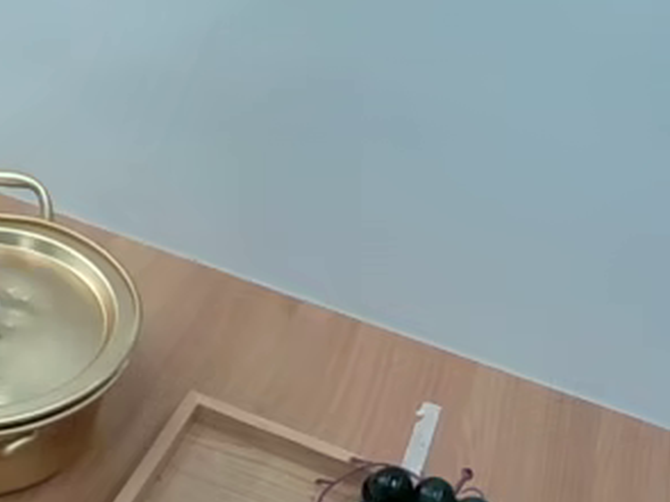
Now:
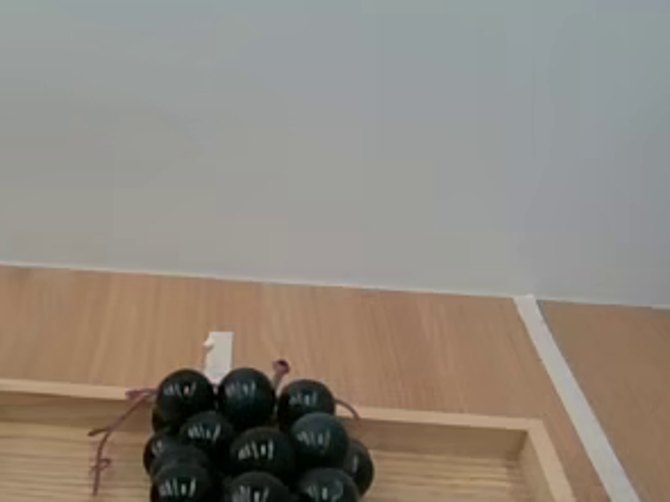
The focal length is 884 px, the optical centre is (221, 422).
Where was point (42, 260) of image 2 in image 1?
[310, 296]
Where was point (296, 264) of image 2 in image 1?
[510, 357]
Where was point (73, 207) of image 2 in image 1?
[346, 267]
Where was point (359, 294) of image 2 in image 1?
[555, 395]
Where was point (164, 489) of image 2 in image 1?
out of view
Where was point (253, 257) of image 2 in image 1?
[477, 342]
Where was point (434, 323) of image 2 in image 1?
[608, 442]
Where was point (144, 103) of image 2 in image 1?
[426, 211]
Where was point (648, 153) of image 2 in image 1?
out of view
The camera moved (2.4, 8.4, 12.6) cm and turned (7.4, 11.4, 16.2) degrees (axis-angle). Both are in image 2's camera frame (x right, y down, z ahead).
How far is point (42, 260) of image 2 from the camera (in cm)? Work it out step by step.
Match in image 1: (310, 296)
Lens distortion: small
With the camera's turn undone = (310, 296) rotated by (-7.4, -11.4, -16.2) degrees = (113, 415)
Disparity in y = 415 - 260 = 155 px
Pixels from centre = 415 - 422 = -7 px
Depth = (focal length * move down - pixels from centre * move ahead) / disparity = (884 * 8.4 - (-7) * 12.6) / 155 = (7425.6 - (-88.2)) / 155 = 7513.8 / 155 = 48.5 cm
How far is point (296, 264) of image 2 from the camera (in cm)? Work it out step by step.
Match in image 1: (510, 357)
Lens distortion: small
With the camera's turn undone = (510, 357) rotated by (-7.4, -11.4, -16.2) degrees = (314, 420)
Disparity in y = 420 - 264 = 156 px
Pixels from centre = 420 - 422 = -2 px
Depth = (focal length * move down - pixels from centre * move ahead) / disparity = (884 * 8.4 - (-2) * 12.6) / 156 = (7425.6 - (-25.2)) / 156 = 7450.8 / 156 = 47.8 cm
